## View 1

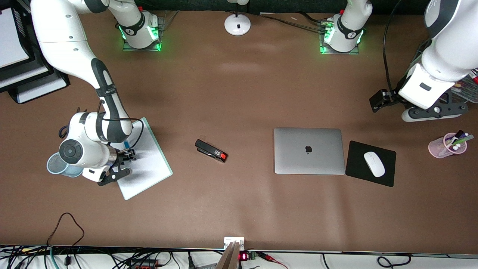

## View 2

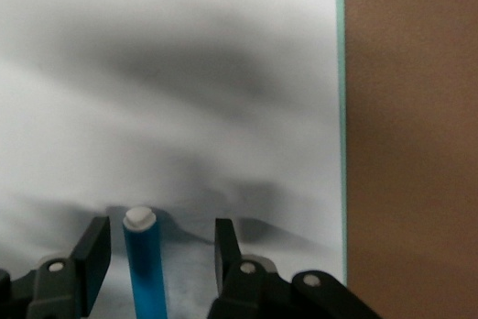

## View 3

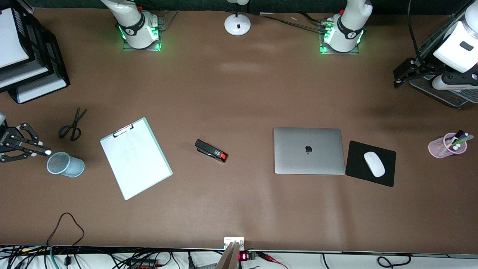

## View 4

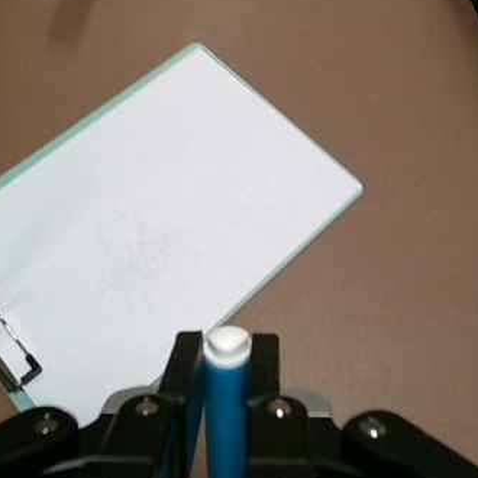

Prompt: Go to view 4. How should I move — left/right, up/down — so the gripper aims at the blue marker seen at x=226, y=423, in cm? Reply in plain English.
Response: Lining up the fingers on the blue marker seen at x=226, y=423 means moving them 0.0 centimetres left and 0.7 centimetres down.

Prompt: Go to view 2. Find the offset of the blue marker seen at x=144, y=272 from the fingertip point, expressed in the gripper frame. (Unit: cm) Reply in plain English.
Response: To land the fingertips on the blue marker seen at x=144, y=272, translate the gripper 0.9 centimetres left, 1.5 centimetres down and 0.3 centimetres back.

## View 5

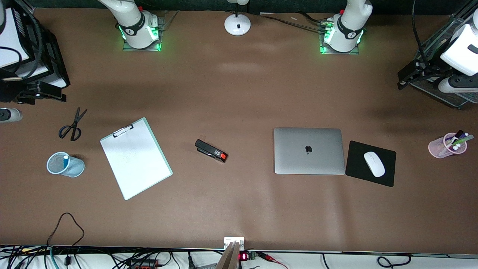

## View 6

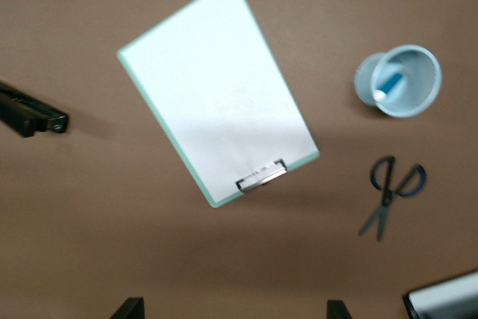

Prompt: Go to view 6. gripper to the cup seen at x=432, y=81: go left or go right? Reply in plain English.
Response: Relative to the gripper, the cup seen at x=432, y=81 is on the right.

